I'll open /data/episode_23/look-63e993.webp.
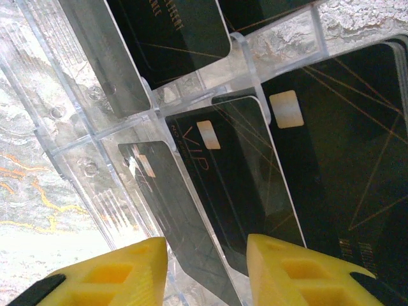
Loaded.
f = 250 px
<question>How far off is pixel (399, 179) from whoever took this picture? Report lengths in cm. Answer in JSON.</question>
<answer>{"answer_cm": 6}</answer>
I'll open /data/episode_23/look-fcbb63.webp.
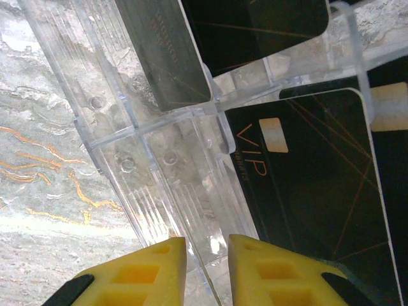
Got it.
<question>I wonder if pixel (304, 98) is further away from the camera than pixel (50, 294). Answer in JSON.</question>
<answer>{"answer": false}</answer>
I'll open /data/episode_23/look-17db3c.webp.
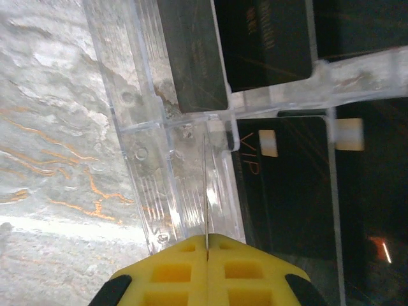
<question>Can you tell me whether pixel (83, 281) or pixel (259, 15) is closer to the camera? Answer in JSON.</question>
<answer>{"answer": "pixel (259, 15)"}</answer>
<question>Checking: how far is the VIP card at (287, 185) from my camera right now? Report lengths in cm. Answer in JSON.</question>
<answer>{"answer_cm": 10}</answer>
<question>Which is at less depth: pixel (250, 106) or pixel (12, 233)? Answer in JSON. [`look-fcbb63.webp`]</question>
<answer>{"answer": "pixel (250, 106)"}</answer>
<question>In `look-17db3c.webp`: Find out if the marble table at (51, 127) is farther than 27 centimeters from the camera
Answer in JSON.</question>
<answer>{"answer": false}</answer>
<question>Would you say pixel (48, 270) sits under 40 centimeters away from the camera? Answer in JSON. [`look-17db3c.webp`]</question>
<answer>{"answer": true}</answer>
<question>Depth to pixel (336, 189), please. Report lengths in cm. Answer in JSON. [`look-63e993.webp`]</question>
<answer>{"answer_cm": 8}</answer>
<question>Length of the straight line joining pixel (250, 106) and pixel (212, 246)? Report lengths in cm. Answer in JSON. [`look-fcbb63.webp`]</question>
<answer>{"answer_cm": 11}</answer>
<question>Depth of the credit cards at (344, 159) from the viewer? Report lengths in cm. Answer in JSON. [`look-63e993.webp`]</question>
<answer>{"answer_cm": 7}</answer>
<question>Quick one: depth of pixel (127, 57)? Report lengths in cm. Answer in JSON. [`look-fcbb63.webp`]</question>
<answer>{"answer_cm": 13}</answer>
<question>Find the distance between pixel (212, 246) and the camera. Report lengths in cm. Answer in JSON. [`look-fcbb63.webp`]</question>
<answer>{"answer_cm": 16}</answer>
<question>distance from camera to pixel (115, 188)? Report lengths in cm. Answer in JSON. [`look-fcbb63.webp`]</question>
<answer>{"answer_cm": 14}</answer>
